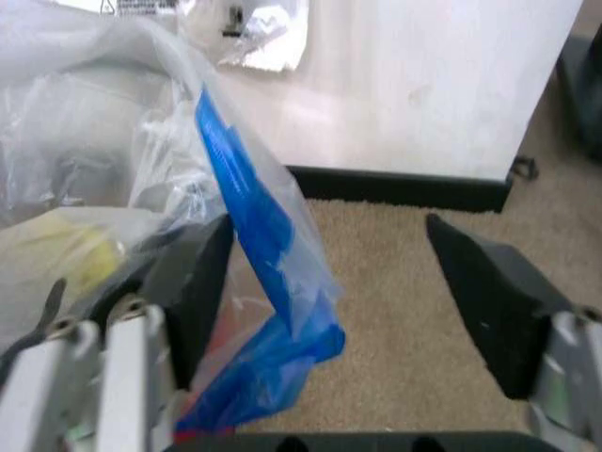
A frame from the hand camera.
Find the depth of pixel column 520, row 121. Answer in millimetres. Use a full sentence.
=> Relative to the camera, pixel column 520, row 121 sits at a depth of 452 millimetres.
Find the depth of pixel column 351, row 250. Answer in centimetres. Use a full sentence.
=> The camera sees pixel column 351, row 250 at a depth of 48.5 centimetres.
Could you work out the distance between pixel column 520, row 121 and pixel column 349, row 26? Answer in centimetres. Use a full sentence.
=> The Euclidean distance from pixel column 520, row 121 to pixel column 349, row 26 measures 28.3 centimetres.
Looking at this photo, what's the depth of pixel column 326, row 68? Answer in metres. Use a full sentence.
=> Pixel column 326, row 68 has a depth from the camera of 0.432 metres.
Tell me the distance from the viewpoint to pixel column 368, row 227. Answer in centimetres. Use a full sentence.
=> In camera coordinates, pixel column 368, row 227 has a depth of 51.1 centimetres.
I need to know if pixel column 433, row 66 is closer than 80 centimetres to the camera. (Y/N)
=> Y
